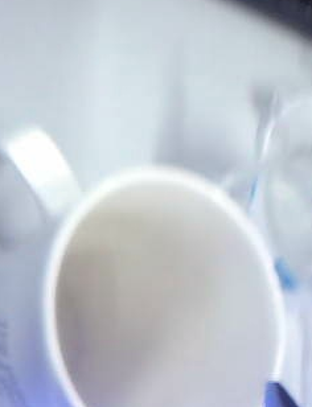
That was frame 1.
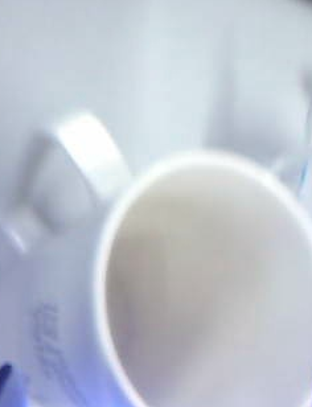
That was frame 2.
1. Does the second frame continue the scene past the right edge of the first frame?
no
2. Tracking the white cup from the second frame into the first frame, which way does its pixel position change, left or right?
left
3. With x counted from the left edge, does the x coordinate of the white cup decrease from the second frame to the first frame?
yes
